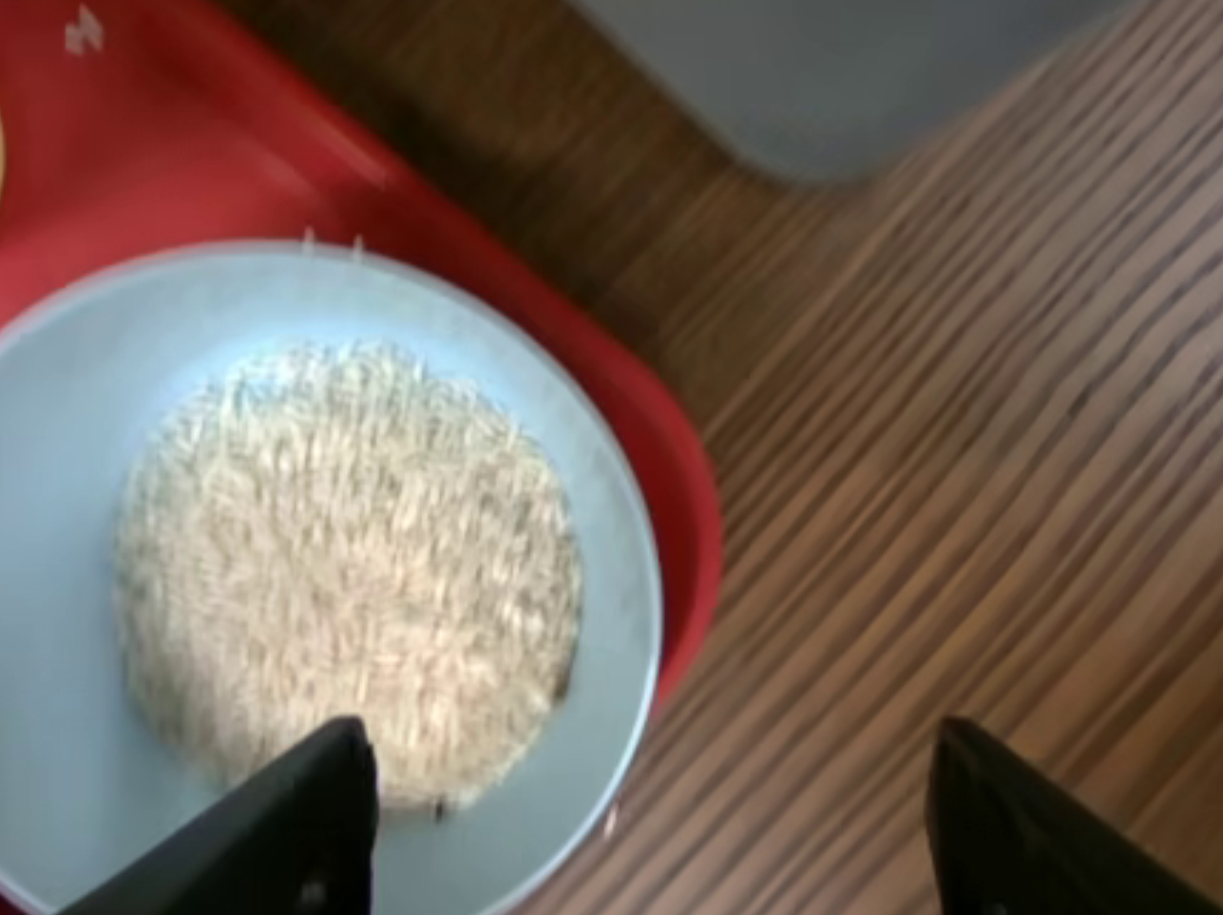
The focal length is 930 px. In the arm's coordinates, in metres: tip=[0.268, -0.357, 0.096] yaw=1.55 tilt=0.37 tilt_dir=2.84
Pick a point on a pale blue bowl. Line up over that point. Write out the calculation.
Pale blue bowl: at (52, 788)
Spot straight below the gripper: (614, 590)
Offset right in the image: about -0.095 m
Offset up in the image: about -0.032 m
Image right, in the arm's axes = (cos(yaw), sin(yaw)) = (cos(1.55), sin(1.55)) = (0.021, 1.000)
Image up, in the arm's axes = (-sin(yaw), cos(yaw)) = (-1.000, 0.021)
Move = offset right * image right + offset up * image up = -0.095 * (0.021, 1.000) + (-0.032) * (-1.000, 0.021) = (0.030, -0.096) m
New position = tip + move = (0.268, -0.357) + (0.030, -0.096) = (0.298, -0.453) m
Distance to move = sqrt(0.030^2 + (-0.096)^2) = 0.101 m
Lined up before moving (within 0.02 m)? 0.101 >= 0.02, so no
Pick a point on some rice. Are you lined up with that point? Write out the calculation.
Rice: at (352, 574)
Spot straight below the gripper: (614, 590)
Offset right in the image: about -0.049 m
Offset up in the image: about -0.001 m
Image right, in the arm's axes = (cos(yaw), sin(yaw)) = (cos(1.55), sin(1.55)) = (0.021, 1.000)
Image up, in the arm's axes = (-sin(yaw), cos(yaw)) = (-1.000, 0.021)
Move = offset right * image right + offset up * image up = -0.049 * (0.021, 1.000) + (-0.001) * (-1.000, 0.021) = (0.000, -0.049) m
New position = tip + move = (0.268, -0.357) + (0.000, -0.049) = (0.268, -0.406) m
Distance to move = sqrt(0.000^2 + (-0.049)^2) = 0.049 m
Lined up (within 0.02 m)? 0.049 >= 0.02, so no
